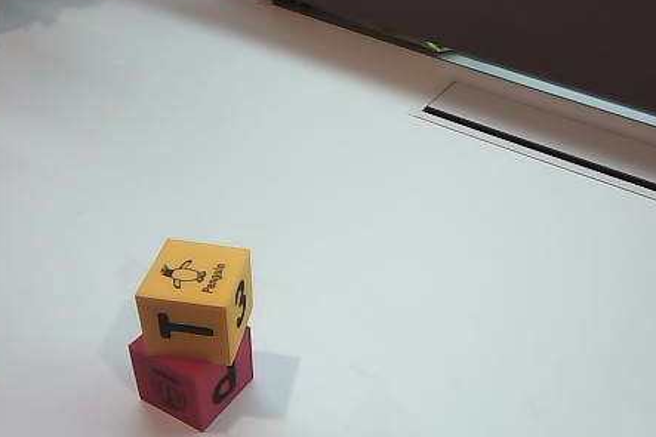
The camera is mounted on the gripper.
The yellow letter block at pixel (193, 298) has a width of 6.7 centimeters.
